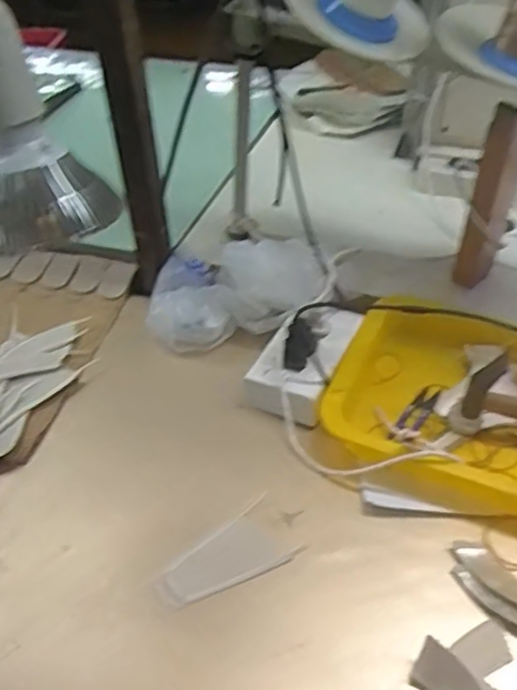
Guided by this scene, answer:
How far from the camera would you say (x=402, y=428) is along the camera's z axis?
551mm

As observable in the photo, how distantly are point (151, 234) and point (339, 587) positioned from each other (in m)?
0.382

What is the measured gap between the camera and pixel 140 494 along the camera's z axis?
530 millimetres

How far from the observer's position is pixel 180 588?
469 mm

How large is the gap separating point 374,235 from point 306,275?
0.547 ft

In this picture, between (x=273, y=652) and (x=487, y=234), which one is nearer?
(x=273, y=652)

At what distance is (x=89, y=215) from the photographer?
37.4 cm

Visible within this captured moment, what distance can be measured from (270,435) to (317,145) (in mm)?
453

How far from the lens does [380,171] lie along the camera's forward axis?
2.721ft

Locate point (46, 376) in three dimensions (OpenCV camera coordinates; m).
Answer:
(-0.201, 0.031, 0.612)

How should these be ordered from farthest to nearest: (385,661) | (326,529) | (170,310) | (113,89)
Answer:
1. (170,310)
2. (113,89)
3. (326,529)
4. (385,661)

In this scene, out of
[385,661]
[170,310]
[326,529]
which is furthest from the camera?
[170,310]

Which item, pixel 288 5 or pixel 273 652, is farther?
pixel 288 5

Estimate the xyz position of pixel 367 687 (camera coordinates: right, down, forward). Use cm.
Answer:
(7.3, 22.9, 42.0)

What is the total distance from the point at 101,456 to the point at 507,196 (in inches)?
17.03

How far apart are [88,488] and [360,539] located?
0.227 m

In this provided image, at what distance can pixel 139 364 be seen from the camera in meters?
0.634

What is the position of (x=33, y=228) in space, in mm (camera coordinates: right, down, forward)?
(-130, -67, 377)

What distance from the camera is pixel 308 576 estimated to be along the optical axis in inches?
18.70

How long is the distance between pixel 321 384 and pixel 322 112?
480 mm

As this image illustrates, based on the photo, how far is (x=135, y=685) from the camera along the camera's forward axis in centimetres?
43.0

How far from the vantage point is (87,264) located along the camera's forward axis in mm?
728
